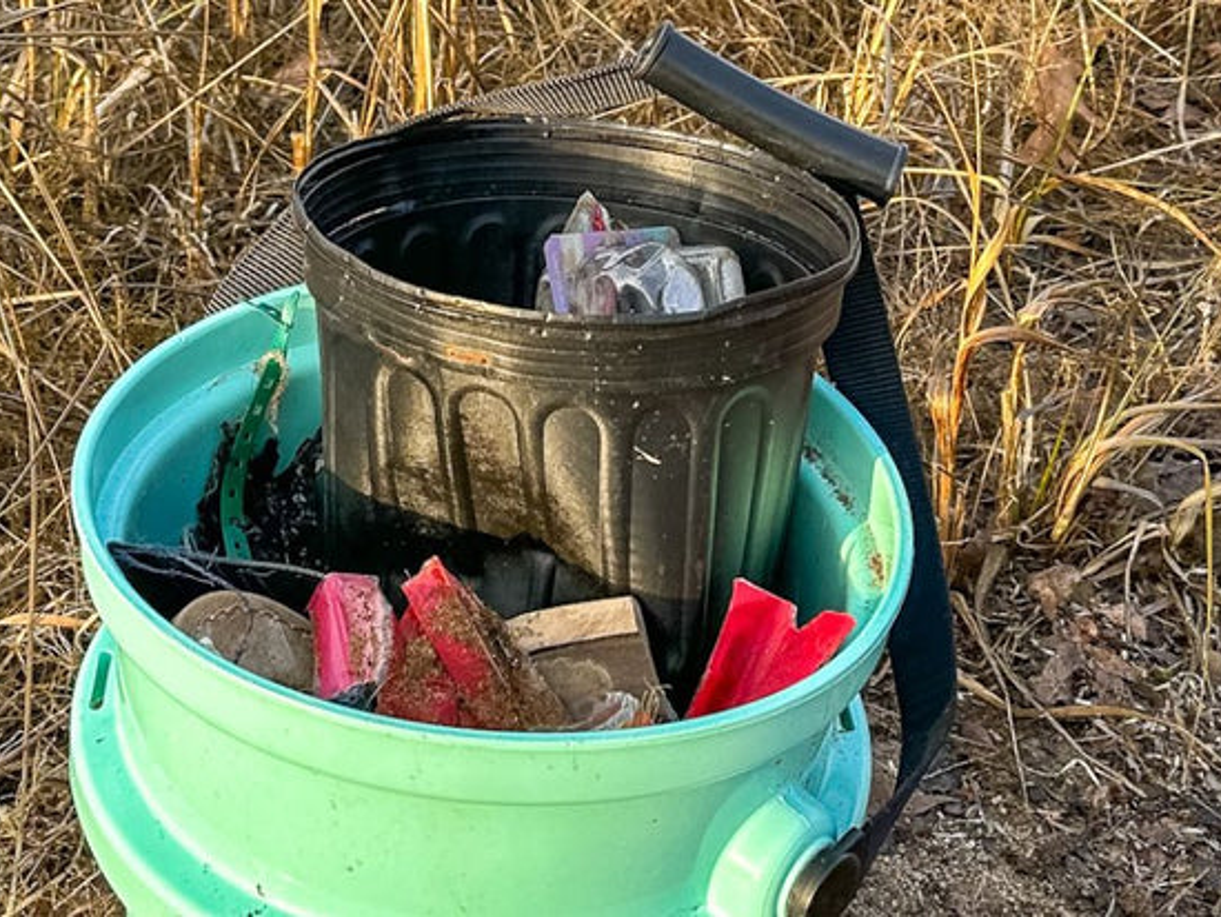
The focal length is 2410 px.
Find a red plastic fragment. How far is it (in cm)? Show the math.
Position in the image: (462, 660)
Edge pixels: (405, 609), (556, 727)
Size in the image = √((556 - 405)² + (727 - 609)²) = 192 px
Physical size ≈ 6.6 cm
Depth = focal length × physical size / size in the image = 2410 × 6.6 / 192 = 82.8 cm
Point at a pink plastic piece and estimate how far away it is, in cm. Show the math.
Position in the image: (764, 649)
Edge pixels: (693, 696), (842, 611)
Size in the image = √((842 - 693)² + (696 - 611)²) = 172 px
Physical size ≈ 6.1 cm
Depth = focal length × physical size / size in the image = 2410 × 6.1 / 172 = 85.5 cm
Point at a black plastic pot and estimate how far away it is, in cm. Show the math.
Position in the image: (562, 385)
Edge pixels: (309, 247), (798, 462)
Size in the image = √((798 - 309)² + (462 - 247)²) = 534 px
Physical size ≈ 18.9 cm
Depth = focal length × physical size / size in the image = 2410 × 18.9 / 534 = 85.3 cm
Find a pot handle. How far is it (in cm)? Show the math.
Position in the image: (769, 116)
Edge pixels: (642, 49), (893, 183)
Size in the image = √((893 - 642)² + (183 - 49)²) = 285 px
Physical size ≈ 9.9 cm
Depth = focal length × physical size / size in the image = 2410 × 9.9 / 285 = 83.7 cm
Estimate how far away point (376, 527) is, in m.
0.896
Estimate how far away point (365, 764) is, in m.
0.745
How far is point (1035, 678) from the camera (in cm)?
117.5
